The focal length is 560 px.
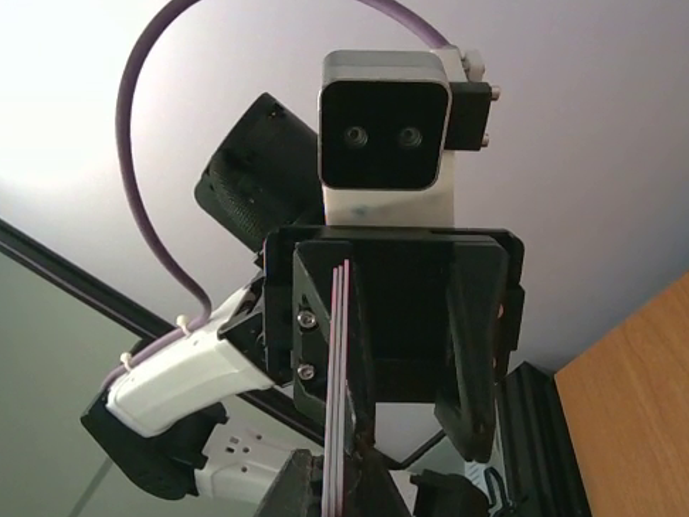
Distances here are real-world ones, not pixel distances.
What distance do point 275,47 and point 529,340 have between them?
1.605 feet

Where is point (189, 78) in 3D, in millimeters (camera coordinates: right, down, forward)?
(-175, -202, 627)

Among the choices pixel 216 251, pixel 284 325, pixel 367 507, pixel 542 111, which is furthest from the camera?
pixel 216 251

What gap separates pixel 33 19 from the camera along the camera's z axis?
622mm

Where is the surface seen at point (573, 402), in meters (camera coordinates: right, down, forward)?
(0.254, 0.161, 0.614)

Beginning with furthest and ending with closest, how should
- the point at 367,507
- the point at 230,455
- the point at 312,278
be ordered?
the point at 230,455, the point at 312,278, the point at 367,507

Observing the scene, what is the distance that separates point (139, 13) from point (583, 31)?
465 mm

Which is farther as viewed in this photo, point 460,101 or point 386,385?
point 386,385

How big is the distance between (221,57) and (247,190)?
1.279 ft

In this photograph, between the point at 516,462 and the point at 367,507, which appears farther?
the point at 516,462

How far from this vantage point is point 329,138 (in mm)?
190

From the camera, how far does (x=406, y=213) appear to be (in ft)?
0.696

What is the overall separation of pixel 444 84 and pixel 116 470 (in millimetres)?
1095

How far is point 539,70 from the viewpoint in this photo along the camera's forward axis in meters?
0.592

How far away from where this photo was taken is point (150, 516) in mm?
1111

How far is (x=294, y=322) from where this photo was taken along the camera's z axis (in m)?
0.203

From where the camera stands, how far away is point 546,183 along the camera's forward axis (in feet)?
2.125

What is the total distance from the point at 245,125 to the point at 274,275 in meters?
0.089

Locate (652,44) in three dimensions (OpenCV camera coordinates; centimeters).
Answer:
(30.8, -21.3, 56.6)

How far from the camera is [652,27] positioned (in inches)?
21.99

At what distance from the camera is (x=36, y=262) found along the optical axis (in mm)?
773

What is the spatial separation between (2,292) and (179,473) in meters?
0.555

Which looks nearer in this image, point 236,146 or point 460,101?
point 460,101
